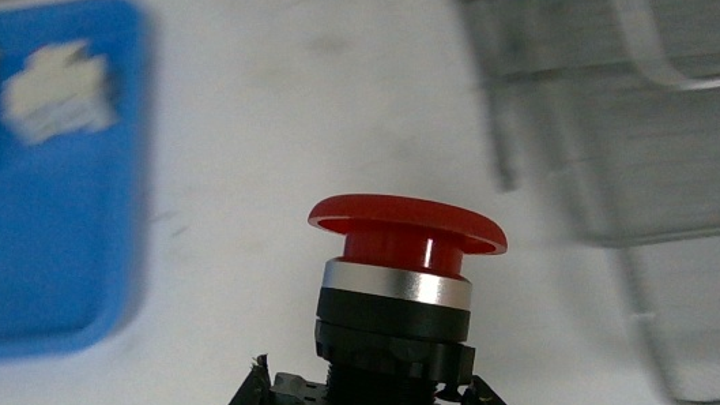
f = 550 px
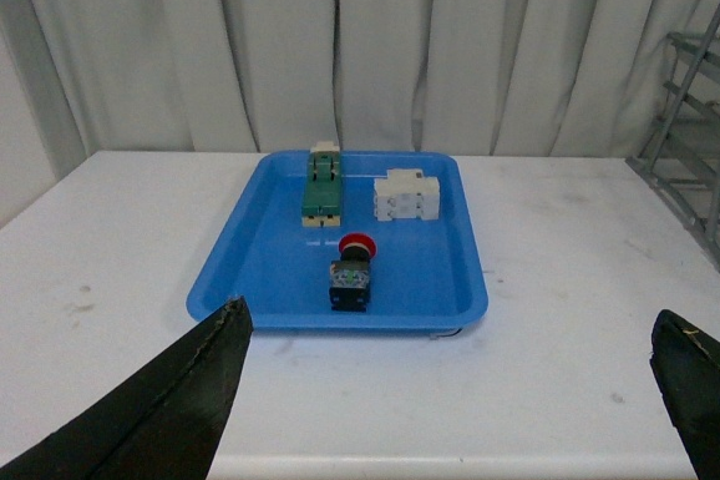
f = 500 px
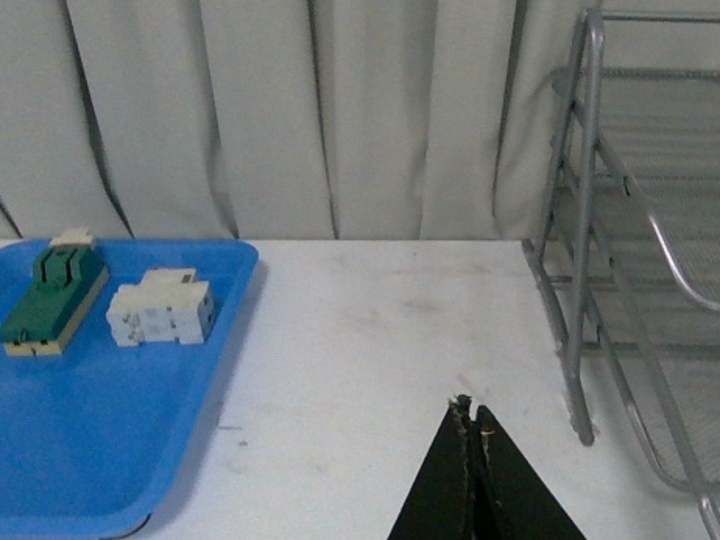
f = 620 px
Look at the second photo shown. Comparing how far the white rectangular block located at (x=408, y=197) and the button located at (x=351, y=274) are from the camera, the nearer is the button.
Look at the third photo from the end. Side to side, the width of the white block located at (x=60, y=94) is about 8 cm.
